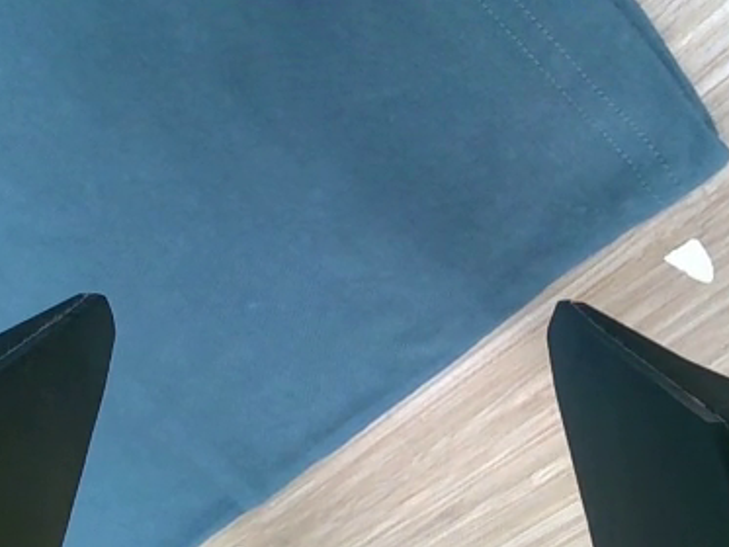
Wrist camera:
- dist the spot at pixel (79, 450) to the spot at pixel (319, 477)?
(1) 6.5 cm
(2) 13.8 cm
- 2
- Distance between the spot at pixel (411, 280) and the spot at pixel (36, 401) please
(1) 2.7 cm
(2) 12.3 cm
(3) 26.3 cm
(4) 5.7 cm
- 2
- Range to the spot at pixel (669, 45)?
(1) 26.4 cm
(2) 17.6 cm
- 2
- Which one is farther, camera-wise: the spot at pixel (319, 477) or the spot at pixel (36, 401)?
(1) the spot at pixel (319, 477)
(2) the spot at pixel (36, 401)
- 1
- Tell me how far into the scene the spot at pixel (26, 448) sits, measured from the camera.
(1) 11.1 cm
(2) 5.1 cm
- 1
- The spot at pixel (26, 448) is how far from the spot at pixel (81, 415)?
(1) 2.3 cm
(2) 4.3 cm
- 1
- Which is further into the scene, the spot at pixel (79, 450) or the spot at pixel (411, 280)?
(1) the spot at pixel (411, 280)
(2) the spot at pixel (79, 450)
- 1
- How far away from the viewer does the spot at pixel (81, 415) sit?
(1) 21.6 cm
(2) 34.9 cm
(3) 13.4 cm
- 3
